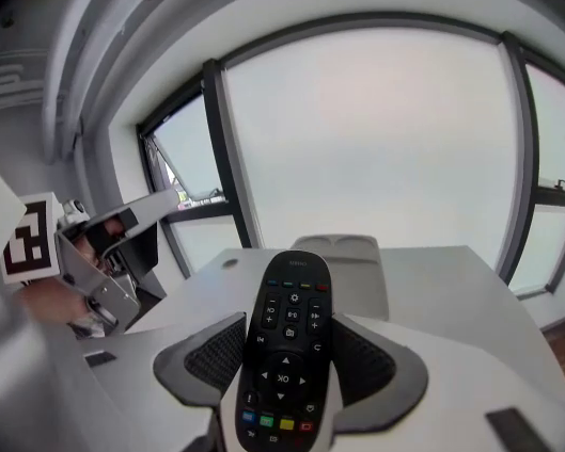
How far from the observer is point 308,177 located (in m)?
0.79

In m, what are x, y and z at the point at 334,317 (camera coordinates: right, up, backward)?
(0.034, -0.060, -0.093)

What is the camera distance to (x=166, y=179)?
1.30 m

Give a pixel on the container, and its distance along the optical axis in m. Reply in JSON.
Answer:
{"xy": [348, 261], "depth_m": 0.288}

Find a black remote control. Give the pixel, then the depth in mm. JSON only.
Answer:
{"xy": [287, 332], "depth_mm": 91}

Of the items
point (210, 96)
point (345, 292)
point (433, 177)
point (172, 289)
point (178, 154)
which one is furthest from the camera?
point (172, 289)

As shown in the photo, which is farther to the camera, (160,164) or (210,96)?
(160,164)

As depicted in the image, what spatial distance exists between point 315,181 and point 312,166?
7.5 centimetres

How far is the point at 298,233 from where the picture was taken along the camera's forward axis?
92.4cm

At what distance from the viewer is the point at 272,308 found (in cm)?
9.9

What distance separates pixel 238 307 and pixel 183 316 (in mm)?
152

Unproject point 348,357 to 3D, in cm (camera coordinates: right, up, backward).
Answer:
(3.9, -7.8, -7.3)

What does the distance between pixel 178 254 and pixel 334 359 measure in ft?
5.64

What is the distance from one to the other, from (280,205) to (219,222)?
1.639 feet

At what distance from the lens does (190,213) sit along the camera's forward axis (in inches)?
45.06

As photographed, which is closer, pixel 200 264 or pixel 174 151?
pixel 174 151

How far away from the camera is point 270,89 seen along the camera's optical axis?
68.5 cm

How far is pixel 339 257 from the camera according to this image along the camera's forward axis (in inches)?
12.08

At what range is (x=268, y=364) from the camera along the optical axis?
7.9 cm
